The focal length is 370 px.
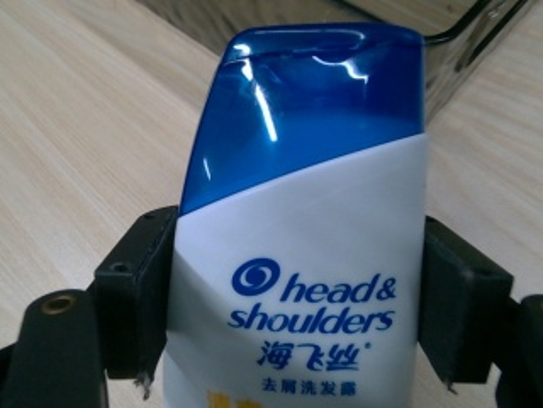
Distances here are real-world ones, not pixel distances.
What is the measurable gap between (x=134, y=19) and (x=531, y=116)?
22.6 centimetres

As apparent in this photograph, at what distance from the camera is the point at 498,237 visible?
6.25 inches

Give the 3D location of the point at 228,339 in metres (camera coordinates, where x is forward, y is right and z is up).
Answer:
(0.077, -0.009, -0.028)

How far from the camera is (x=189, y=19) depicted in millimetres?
201

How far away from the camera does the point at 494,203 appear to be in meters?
0.164

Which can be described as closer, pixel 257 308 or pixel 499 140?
pixel 257 308

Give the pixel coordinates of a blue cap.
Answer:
[313,109]

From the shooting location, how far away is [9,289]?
173mm

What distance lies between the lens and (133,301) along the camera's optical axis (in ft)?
0.217

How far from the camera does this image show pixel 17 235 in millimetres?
183

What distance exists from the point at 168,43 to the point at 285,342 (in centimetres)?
20.0

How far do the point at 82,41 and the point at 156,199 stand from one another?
0.128 meters

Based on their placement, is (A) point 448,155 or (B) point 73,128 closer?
(A) point 448,155

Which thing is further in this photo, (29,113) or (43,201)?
(29,113)

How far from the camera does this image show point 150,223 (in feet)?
0.279

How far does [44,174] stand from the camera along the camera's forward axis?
0.638 ft

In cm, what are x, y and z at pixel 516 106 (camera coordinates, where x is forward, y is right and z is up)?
(17.9, 11.4, 4.6)
